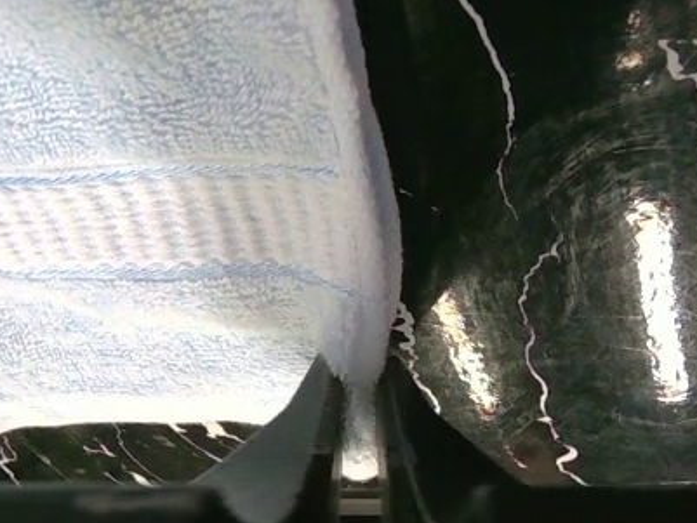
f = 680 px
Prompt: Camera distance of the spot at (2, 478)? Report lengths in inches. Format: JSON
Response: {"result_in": 10.1}

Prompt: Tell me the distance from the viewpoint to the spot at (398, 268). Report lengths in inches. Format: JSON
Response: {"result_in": 5.2}

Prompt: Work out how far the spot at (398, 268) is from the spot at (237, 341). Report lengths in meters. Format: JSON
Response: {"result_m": 0.044}

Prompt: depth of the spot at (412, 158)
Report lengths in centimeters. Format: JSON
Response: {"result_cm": 11.7}

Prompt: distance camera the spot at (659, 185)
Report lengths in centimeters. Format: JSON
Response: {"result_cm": 11.0}

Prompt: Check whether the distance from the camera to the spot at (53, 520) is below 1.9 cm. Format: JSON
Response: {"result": false}

